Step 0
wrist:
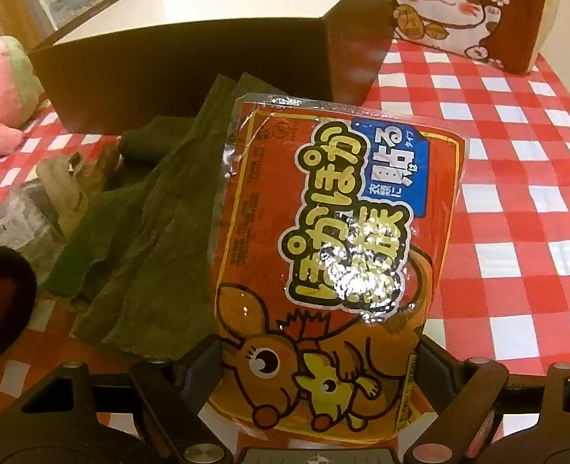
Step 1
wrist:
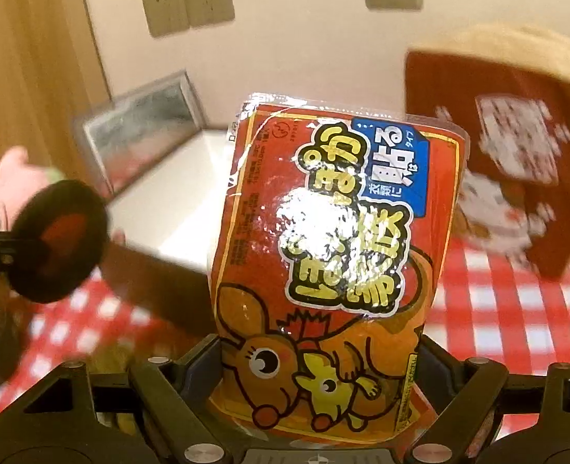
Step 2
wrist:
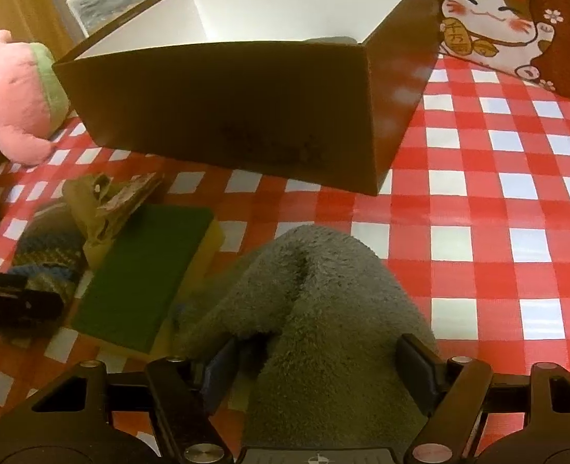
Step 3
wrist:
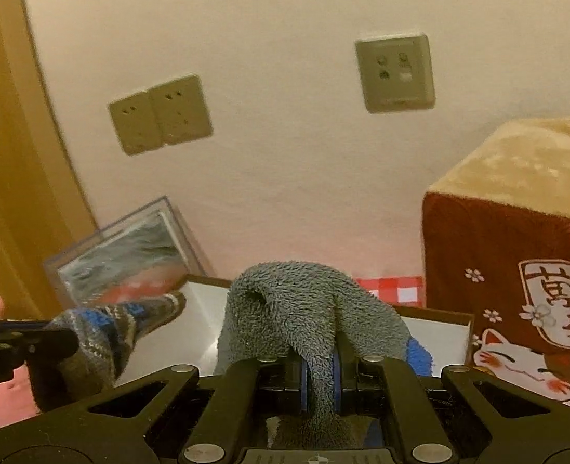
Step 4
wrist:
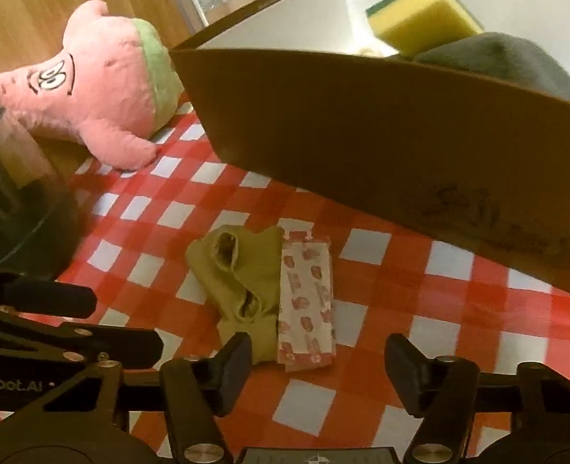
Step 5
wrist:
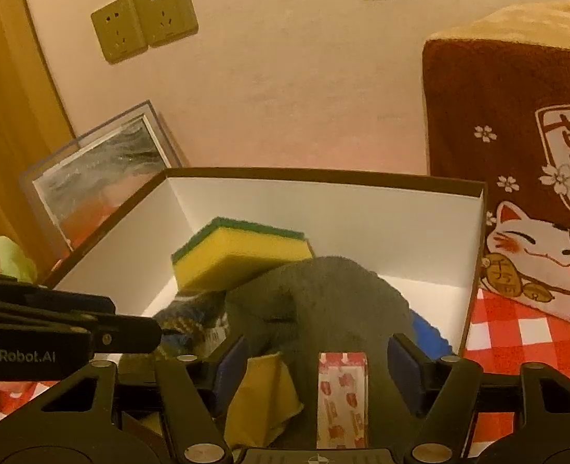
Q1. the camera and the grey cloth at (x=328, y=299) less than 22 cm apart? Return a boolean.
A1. false

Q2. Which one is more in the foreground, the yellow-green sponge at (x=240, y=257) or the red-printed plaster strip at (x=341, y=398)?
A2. I'd say the red-printed plaster strip.

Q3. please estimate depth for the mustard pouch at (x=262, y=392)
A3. Maybe 24.4 cm.

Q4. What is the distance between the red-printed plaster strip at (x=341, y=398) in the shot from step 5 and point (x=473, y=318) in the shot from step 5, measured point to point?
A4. Best guess: 15.1 cm.

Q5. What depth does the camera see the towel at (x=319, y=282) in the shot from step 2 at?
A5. That's 13.4 cm.

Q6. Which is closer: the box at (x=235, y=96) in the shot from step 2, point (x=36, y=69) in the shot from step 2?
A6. The closer one is the box at (x=235, y=96) in the shot from step 2.

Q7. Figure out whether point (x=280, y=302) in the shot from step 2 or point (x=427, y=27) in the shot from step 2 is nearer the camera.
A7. Point (x=280, y=302) in the shot from step 2 is closer.

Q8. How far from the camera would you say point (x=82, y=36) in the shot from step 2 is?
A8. I'd estimate 49.3 cm.

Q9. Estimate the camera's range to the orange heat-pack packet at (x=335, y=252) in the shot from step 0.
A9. About 13.1 cm.

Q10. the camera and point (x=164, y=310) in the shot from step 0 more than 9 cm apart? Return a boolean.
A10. true

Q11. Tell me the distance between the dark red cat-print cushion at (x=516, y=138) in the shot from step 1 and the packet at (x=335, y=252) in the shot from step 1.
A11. Straight line: 29.2 cm.

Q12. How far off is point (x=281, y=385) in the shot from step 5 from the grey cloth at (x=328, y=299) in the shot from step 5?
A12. Best guess: 7.1 cm.

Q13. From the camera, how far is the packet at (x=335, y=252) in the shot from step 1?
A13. Roughly 13.1 cm.

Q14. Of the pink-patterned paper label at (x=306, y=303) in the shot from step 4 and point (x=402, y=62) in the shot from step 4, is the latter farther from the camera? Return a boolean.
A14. false

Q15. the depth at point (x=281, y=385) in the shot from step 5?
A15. About 25.4 cm from the camera.

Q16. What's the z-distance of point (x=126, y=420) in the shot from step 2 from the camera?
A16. I'd estimate 18.7 cm.

